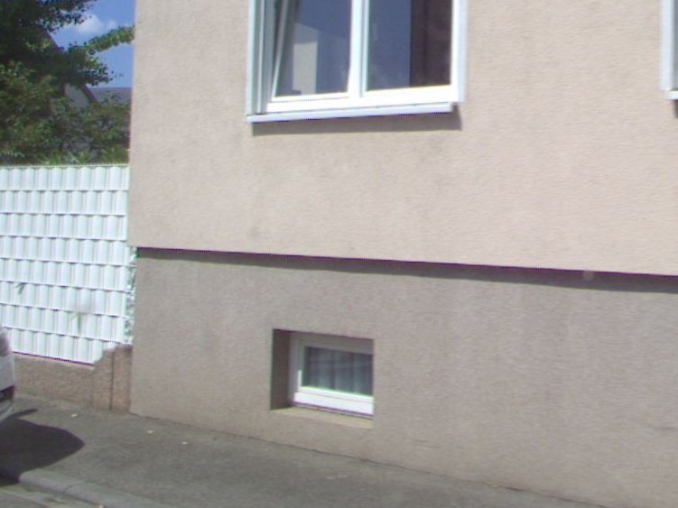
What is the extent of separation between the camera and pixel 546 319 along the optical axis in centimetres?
493

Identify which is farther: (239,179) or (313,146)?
(239,179)

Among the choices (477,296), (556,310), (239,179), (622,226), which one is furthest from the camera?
(239,179)

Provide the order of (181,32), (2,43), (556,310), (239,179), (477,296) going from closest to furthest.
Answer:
(556,310) < (477,296) < (239,179) < (181,32) < (2,43)

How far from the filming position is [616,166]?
4.58 metres

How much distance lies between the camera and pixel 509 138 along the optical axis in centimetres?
506

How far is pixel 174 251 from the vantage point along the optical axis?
7120mm

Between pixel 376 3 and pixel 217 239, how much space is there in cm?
205

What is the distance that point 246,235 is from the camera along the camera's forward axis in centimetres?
655

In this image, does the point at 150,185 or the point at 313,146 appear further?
the point at 150,185

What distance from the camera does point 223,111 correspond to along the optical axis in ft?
22.0

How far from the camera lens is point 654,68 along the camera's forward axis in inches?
175

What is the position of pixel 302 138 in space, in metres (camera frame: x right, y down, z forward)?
(-0.23, -0.76, 6.17)

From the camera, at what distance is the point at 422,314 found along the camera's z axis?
5.54 meters

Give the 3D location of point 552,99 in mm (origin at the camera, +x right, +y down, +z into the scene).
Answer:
(1193, -832, 4862)

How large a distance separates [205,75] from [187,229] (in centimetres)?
111

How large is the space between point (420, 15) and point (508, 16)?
14.4ft

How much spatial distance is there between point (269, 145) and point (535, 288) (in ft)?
7.58

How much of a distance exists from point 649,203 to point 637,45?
0.83m

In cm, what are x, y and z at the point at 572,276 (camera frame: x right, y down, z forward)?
(129, 13, 483)

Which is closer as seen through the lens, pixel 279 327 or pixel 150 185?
pixel 279 327

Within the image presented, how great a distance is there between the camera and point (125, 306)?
784 cm

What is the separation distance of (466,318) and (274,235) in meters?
1.66
